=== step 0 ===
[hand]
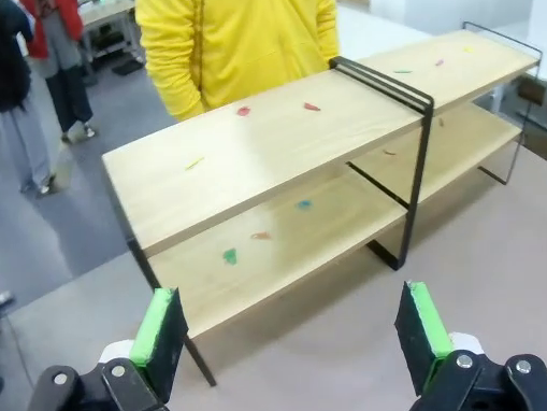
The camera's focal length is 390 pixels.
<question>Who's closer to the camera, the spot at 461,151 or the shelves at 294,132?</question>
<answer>the shelves at 294,132</answer>
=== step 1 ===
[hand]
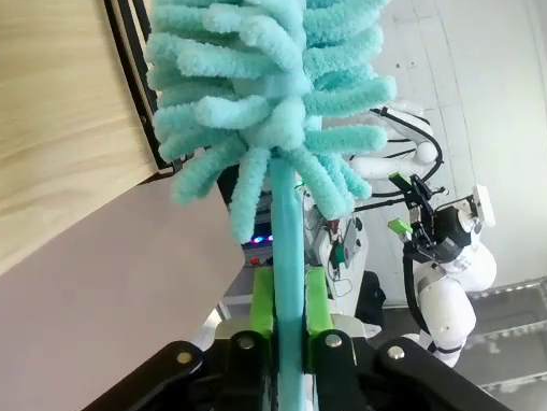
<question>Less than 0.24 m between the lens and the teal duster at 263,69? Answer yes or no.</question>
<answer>yes</answer>
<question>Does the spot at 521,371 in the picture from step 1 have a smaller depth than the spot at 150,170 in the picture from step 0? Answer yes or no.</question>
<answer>no</answer>
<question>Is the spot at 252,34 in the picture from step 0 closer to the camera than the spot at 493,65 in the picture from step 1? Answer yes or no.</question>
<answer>yes</answer>
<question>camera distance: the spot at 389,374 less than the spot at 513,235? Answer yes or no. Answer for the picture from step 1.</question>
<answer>yes</answer>
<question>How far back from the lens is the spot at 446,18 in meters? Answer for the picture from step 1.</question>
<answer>2.774 m</answer>
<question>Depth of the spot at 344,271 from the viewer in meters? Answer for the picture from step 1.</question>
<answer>2.226 m</answer>
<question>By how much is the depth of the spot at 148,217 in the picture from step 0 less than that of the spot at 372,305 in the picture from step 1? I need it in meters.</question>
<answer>2.561 m</answer>
